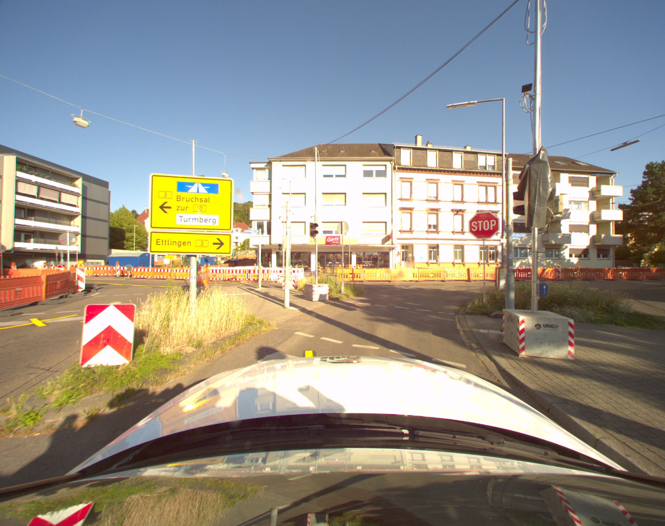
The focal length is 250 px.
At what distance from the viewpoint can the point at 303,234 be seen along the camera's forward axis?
85.6ft

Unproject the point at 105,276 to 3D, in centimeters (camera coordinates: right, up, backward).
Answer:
(-2502, -161, -2683)

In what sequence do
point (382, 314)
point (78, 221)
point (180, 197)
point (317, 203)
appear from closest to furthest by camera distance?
point (180, 197)
point (382, 314)
point (317, 203)
point (78, 221)

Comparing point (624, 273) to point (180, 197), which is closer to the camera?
point (180, 197)

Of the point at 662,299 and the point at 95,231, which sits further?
the point at 95,231

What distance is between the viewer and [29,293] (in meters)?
8.53

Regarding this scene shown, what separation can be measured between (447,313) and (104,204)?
52558 mm

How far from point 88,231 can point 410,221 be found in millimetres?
46506

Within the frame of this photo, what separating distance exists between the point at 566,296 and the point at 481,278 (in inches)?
559

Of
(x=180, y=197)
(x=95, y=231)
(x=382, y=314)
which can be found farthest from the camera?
(x=95, y=231)

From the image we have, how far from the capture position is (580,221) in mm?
28748

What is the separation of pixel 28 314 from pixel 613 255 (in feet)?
154

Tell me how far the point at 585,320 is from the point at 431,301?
170 inches

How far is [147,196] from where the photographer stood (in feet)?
17.5

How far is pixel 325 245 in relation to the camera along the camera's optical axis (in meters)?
24.4

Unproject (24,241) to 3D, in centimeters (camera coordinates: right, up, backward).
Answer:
(-3800, 239, -3024)

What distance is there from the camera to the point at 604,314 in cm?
646

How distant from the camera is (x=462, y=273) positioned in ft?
66.3

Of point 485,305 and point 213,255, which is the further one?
point 485,305

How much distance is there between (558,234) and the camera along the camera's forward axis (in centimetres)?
2730

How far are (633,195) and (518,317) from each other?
162 feet

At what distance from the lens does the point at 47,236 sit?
3242cm

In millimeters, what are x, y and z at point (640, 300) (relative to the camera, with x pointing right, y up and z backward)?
(13434, -1679, -11023)
